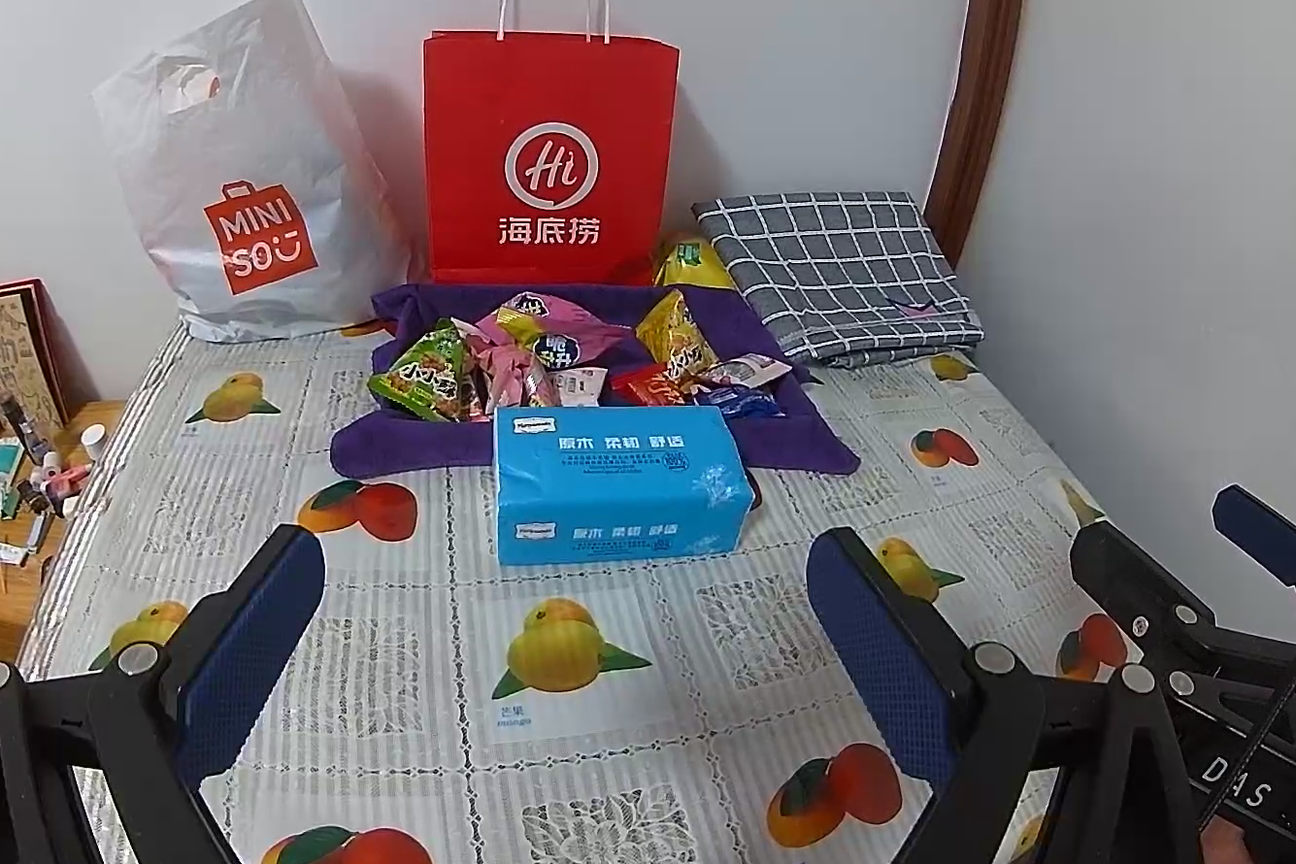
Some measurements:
* **the grey checked cloth distance from viewpoint:** 64 centimetres
* **camera depth of the purple towel:** 40 centimetres
* **the blue tissue pack est. width:** 10 centimetres
* **length estimate for the blue tissue pack:** 15 centimetres
* **nearest to cam (the blue tissue pack|the white plastic bag located at column 254, row 194):** the blue tissue pack
